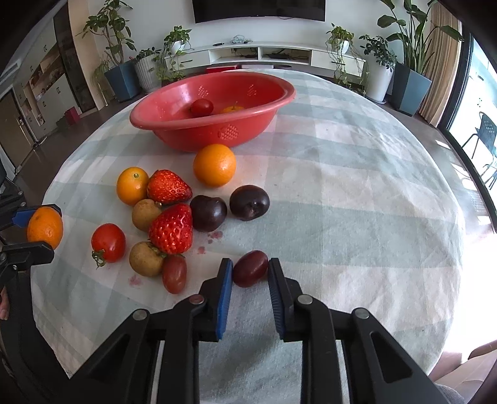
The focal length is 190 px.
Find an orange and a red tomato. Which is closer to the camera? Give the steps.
Orange: at (214, 164), depth ≈ 15.0 cm
Red tomato: at (202, 107), depth ≈ 23.6 cm
Comparison: 15.0 < 23.6
Answer: orange
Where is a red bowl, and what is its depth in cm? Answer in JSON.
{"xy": [163, 112], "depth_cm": 21.9}
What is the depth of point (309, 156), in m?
0.191
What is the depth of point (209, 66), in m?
1.569
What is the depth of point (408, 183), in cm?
16.6
